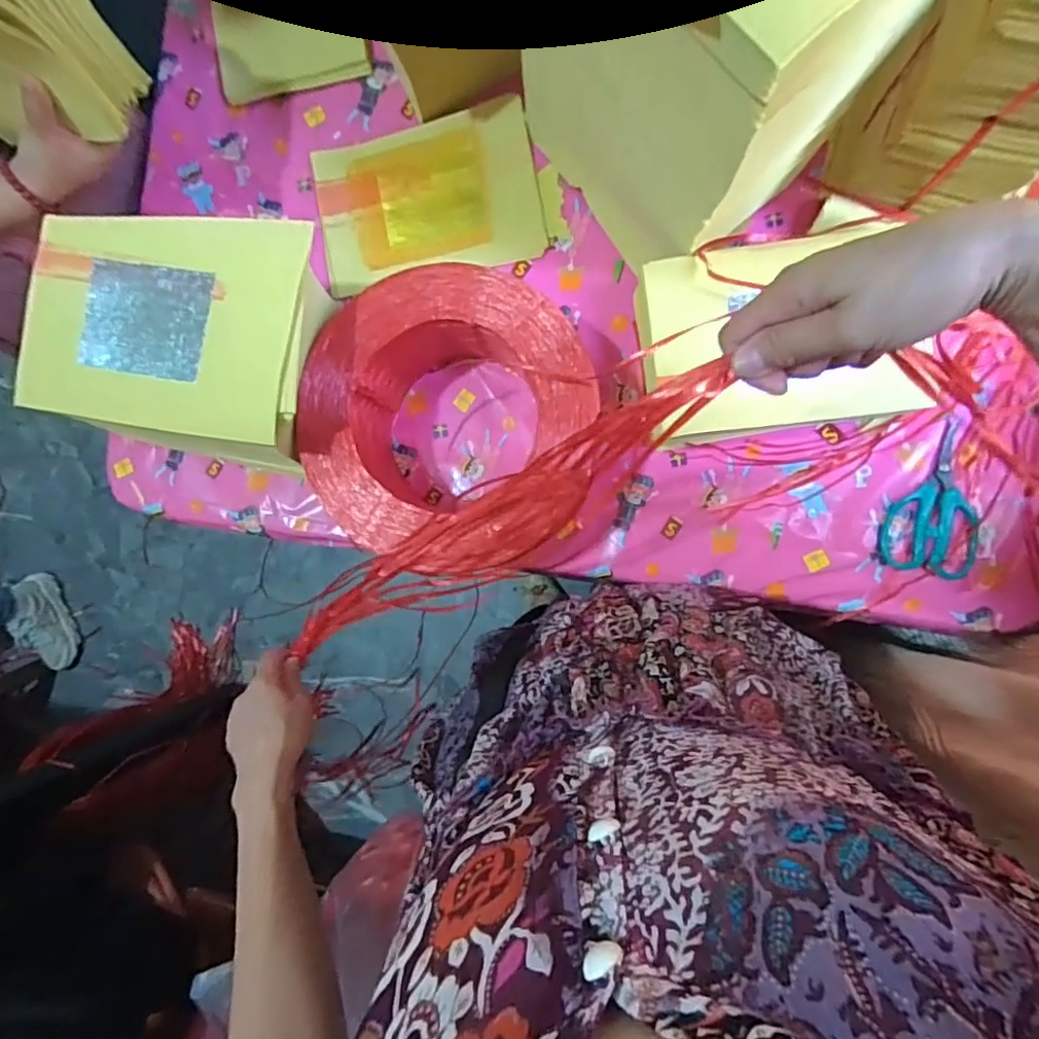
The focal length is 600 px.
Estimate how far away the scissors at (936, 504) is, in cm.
57.6
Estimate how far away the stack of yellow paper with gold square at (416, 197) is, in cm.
63.7
